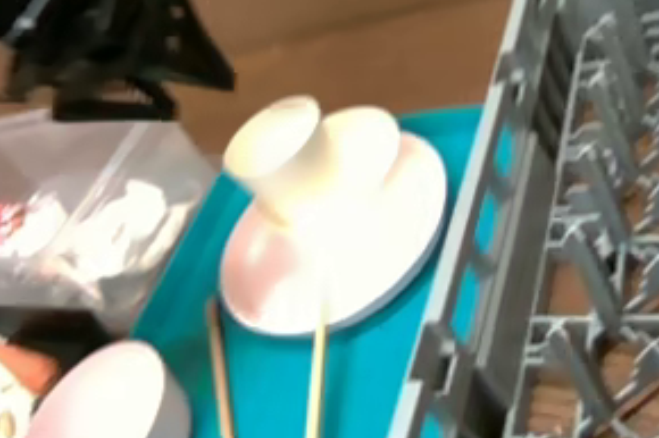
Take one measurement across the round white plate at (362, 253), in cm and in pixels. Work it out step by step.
Actual span ≈ 17.2 cm
Edges: (226, 301), (443, 196)
Span in the image = sqrt((443 - 226)^2 + (301 - 196)^2) = 241 px
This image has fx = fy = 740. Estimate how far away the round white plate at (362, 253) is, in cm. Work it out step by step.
Distance from the camera = focal length * actual span / span in the image = 740 * 17.2 / 241 = 52.8 cm
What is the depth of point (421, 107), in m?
0.617
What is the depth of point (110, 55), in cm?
39.4
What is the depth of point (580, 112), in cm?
50.7
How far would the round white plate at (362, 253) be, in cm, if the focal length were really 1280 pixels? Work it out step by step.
Distance from the camera = focal length * actual span / span in the image = 1280 * 17.2 / 241 = 91.4 cm
